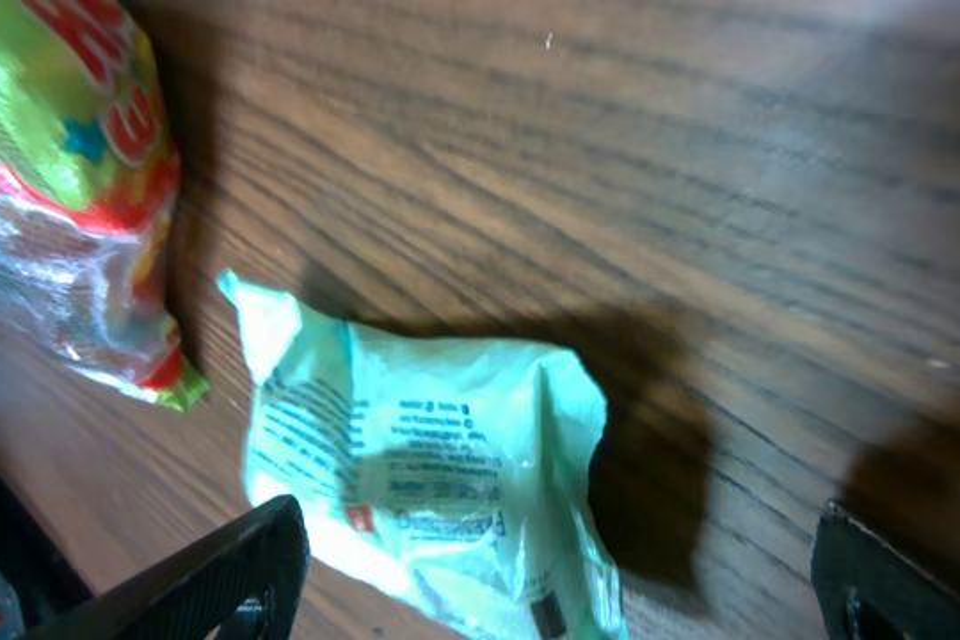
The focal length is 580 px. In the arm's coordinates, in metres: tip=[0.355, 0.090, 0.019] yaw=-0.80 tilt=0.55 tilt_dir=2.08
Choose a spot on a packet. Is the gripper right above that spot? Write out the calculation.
Packet: at (425, 438)
Going straight down, the gripper lands at: (631, 448)
Offset right in the image ~ -0.033 m
Offset up in the image ~ 0.005 m
Image right, in the arm's axes = (cos(yaw), sin(yaw)) = (cos(-0.80), sin(-0.80)) = (0.697, -0.717)
Image up, in the arm's axes = (-sin(yaw), cos(yaw)) = (0.717, 0.697)
Move = offset right * image right + offset up * image up = -0.033 * (0.697, -0.717) + 0.005 * (0.717, 0.697) = (-0.019, 0.027) m
New position = tip + move = (0.355, 0.090) + (-0.019, 0.027) = (0.336, 0.117) m
Distance to move = sqrt((-0.019)**2 + 0.027**2) = 0.033 m
Lined up (within 0.02 m)? 0.033 >= 0.02, so no
